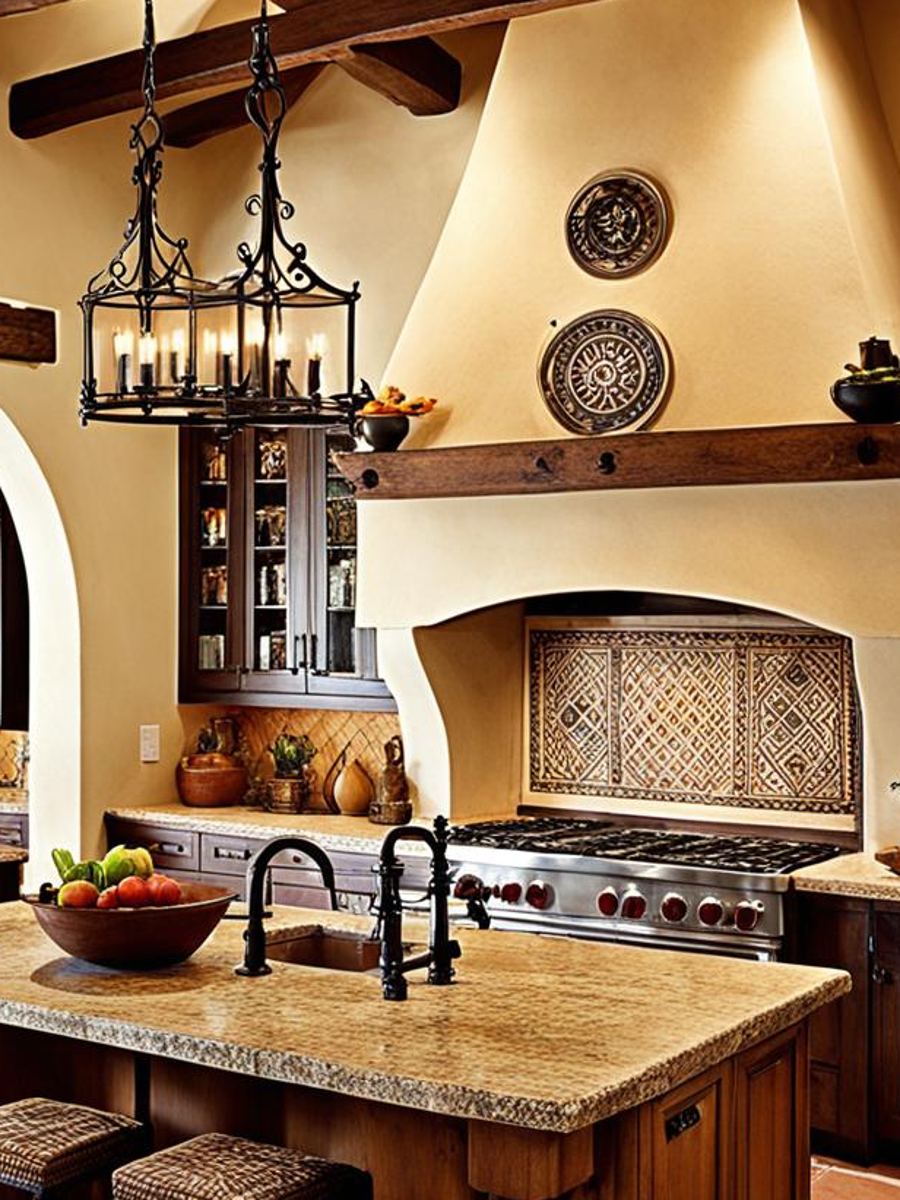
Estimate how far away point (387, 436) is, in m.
6.738
